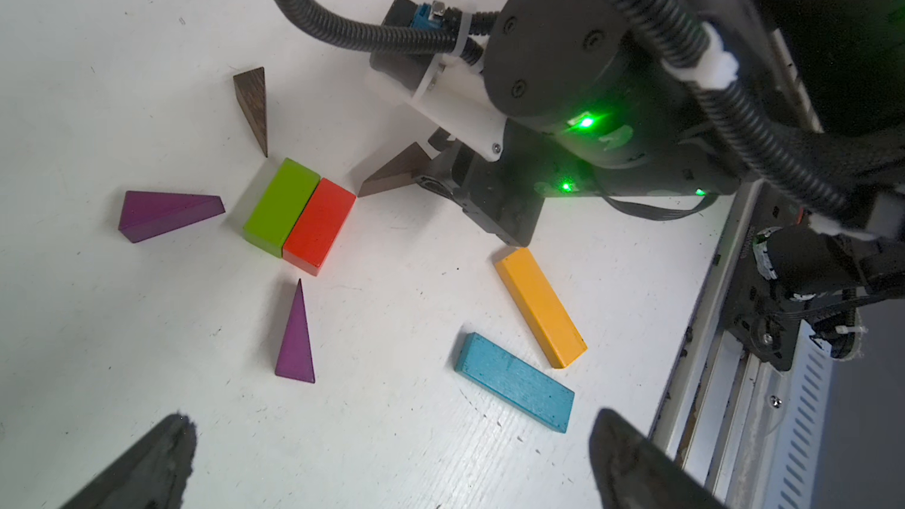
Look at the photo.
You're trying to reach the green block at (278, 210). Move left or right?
Left.

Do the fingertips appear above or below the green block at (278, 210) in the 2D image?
Below.

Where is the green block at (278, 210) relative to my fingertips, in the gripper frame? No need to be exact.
0.08 meters left, then 0.05 meters down, then 0.19 meters forward.

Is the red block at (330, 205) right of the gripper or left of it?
Left.

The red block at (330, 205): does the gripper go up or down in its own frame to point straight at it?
Down.

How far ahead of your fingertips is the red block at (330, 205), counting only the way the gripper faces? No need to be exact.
0.20 meters.

